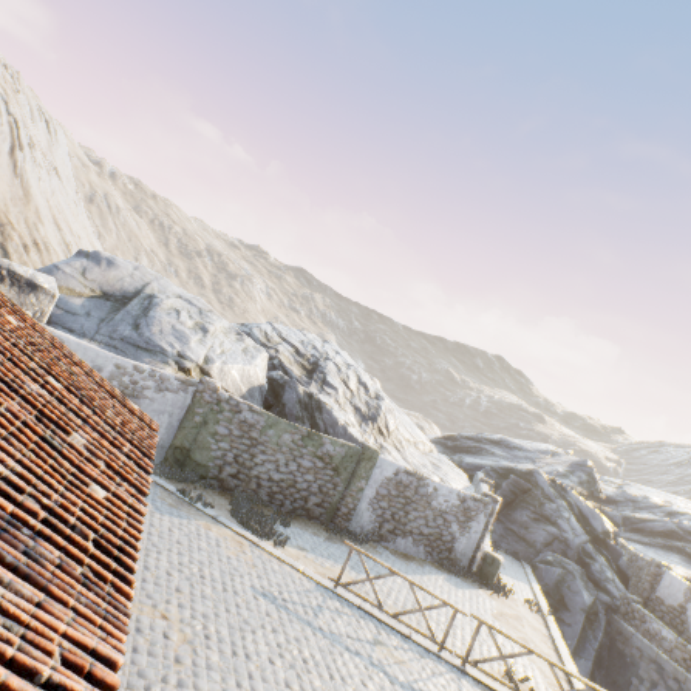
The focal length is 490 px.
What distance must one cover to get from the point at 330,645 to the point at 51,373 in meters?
8.05

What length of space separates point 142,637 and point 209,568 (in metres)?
3.18

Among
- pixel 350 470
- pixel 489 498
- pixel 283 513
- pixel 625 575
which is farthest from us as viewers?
pixel 625 575

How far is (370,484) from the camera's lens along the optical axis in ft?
60.7

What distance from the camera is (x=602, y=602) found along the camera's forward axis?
25.0 meters

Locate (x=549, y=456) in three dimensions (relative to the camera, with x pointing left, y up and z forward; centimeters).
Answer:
(-1491, -810, 3720)

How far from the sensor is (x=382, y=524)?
18.8 metres

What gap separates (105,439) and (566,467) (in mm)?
34637

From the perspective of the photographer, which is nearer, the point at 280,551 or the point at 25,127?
the point at 280,551

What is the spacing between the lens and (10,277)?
13.8 metres

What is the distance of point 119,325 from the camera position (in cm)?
1725

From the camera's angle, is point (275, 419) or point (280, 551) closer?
point (280, 551)

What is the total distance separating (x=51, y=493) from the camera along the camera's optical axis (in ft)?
13.5

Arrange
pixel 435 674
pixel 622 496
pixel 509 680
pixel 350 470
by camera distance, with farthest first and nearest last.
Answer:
pixel 622 496 → pixel 350 470 → pixel 509 680 → pixel 435 674

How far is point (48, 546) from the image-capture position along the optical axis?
11.6 feet

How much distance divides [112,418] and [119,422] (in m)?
0.21

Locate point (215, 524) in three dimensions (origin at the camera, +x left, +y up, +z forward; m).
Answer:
(3.64, -4.96, 13.89)

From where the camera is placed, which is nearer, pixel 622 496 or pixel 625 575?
pixel 625 575

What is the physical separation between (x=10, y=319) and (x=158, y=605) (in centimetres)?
582

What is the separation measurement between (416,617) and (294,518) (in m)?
5.21

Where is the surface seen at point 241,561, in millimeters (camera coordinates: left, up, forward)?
(2597, -5348, 12477)

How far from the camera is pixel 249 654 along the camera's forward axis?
9163 mm

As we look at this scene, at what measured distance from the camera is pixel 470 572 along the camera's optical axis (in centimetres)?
2002
